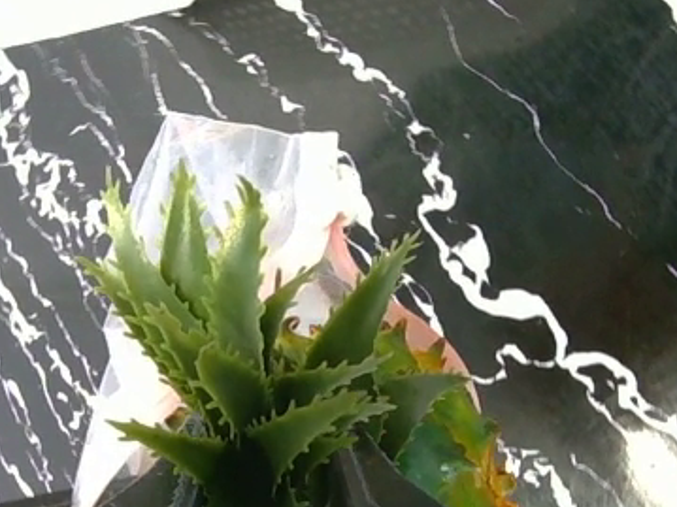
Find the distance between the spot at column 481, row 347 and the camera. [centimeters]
~31.9 cm
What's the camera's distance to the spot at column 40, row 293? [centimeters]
~51.1 cm
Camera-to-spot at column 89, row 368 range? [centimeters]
~48.6 cm
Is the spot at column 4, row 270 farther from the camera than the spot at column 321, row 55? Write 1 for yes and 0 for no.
1
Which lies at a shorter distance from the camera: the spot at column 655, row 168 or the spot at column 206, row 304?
the spot at column 206, row 304
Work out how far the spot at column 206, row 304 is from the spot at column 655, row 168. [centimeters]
~20.5 cm
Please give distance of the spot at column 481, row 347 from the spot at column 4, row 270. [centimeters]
~38.1 cm
